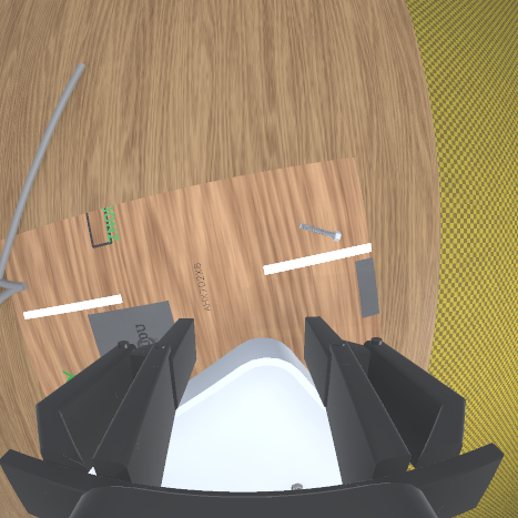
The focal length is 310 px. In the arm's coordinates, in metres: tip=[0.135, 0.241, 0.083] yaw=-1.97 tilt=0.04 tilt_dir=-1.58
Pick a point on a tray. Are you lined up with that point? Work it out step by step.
Tray: pixel (251, 426)
Going straight down, the gripper lands at: (246, 308)
Error right in the image ≈ 0.003 m
Error up in the image ≈ -0.099 m
Image right, in the arm's axes = (cos(yaw), sin(yaw)) = (cos(-1.97), sin(-1.97)) = (-0.389, -0.921)
Image up, in the arm's axes = (-sin(yaw), cos(yaw)) = (0.921, -0.389)
Move = error right × image right + error up × image up = 0.003 × (-0.389, -0.921) + (-0.099) × (0.921, -0.389) = (-0.092, 0.036) m
New position = tip + move = (0.135, 0.241) + (-0.092, 0.036) = (0.043, 0.277) m
Distance to move = √((-0.092)² + 0.036²) = 0.099 m
Lined up (within 0.02 m)? 0.099 ≥ 0.02, so no
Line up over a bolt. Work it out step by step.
Bolt: pixel (323, 232)
Going straight down, the gripper lands at: (246, 308)
Error right in the image ≈ 0.053 m
Error up in the image ≈ 0.053 m
Image right, in the arm's axes = (cos(yaw), sin(yaw)) = (cos(-1.97), sin(-1.97)) = (-0.389, -0.921)
Image up, in the arm's axes = (-sin(yaw), cos(yaw)) = (0.921, -0.389)
Move = error right × image right + error up × image up = 0.053 × (-0.389, -0.921) + 0.053 × (0.921, -0.389) = (0.028, -0.069) m
New position = tip + move = (0.135, 0.241) + (0.028, -0.069) = (0.163, 0.172) m
Distance to move = √(0.028² + (-0.069)²) = 0.074 m
Lined up before moving (within 0.02 m)? 0.074 ≥ 0.02, so no
